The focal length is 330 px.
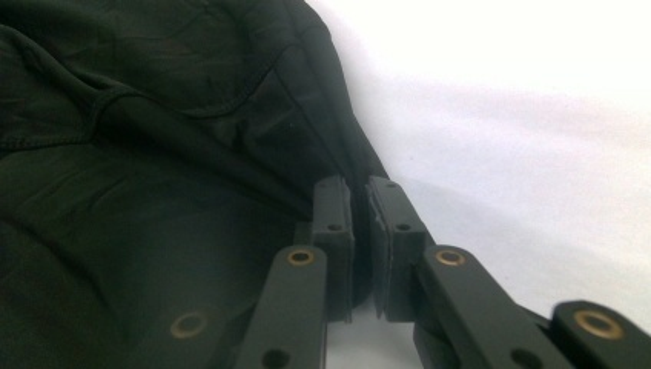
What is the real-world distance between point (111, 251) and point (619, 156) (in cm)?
19.3

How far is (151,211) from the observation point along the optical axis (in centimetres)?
14.4

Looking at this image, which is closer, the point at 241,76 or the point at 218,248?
the point at 218,248

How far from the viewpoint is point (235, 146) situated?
151mm

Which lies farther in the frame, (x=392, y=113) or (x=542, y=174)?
(x=392, y=113)

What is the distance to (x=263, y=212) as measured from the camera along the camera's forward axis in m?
0.133

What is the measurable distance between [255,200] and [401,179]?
6.0 cm

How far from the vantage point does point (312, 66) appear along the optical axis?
155 mm

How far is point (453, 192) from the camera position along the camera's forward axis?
12.5 cm

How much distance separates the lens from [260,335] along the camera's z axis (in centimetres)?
5.1

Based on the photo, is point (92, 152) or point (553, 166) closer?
point (553, 166)

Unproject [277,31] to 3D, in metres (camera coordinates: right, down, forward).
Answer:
(-0.024, -0.077, 0.169)

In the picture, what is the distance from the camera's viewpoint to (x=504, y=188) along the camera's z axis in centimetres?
12.0

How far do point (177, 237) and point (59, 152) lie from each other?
102 millimetres

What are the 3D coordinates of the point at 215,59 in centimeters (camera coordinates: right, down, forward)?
(-5.9, -6.7, 17.9)

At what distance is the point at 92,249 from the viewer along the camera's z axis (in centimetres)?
13.5

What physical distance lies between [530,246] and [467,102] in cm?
6.5

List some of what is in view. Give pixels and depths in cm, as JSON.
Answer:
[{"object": "cloth", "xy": [338, 163], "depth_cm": 12.2}]
